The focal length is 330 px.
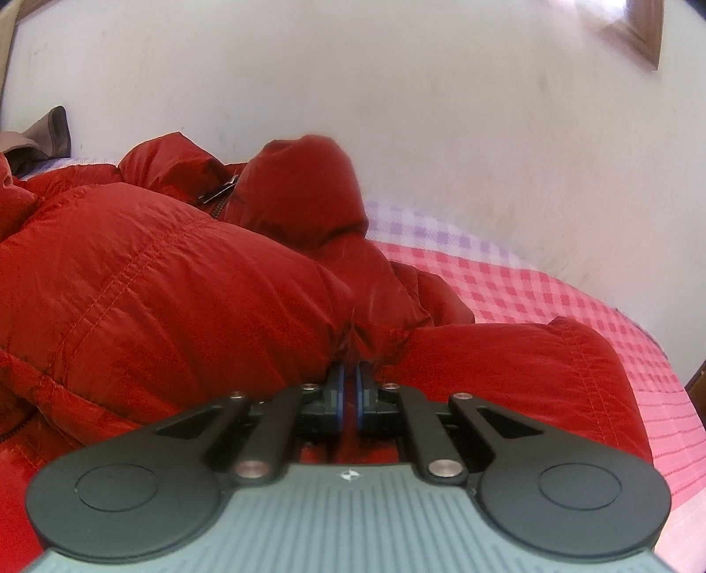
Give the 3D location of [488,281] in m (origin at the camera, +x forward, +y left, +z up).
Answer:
(0.322, -0.138, 0.021)

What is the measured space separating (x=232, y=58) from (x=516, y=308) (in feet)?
1.336

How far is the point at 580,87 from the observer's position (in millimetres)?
240

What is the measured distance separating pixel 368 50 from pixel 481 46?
0.118 meters

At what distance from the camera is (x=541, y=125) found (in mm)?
274

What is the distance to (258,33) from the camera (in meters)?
0.260

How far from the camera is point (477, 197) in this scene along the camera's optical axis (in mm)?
327

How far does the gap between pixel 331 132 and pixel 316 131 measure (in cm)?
1.7

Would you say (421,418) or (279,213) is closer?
(421,418)

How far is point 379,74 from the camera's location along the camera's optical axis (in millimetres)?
276

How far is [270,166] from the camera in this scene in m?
0.197

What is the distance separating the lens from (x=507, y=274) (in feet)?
1.120

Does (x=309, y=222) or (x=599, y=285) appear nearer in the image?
(x=309, y=222)

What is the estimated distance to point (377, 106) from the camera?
295mm

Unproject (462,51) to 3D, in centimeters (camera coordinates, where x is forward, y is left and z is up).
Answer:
(25.0, -11.0, 25.6)

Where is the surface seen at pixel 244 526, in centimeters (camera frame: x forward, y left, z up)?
(4.1, 1.8, -3.6)

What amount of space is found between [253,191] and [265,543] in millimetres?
201

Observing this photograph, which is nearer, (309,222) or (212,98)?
(309,222)

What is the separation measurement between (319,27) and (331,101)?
9.0 cm

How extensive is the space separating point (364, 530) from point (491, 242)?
14.10 inches

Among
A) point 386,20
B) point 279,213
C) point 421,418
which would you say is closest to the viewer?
point 421,418

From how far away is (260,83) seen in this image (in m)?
0.291

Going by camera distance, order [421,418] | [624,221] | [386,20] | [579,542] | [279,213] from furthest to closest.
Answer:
1. [624,221]
2. [386,20]
3. [279,213]
4. [421,418]
5. [579,542]
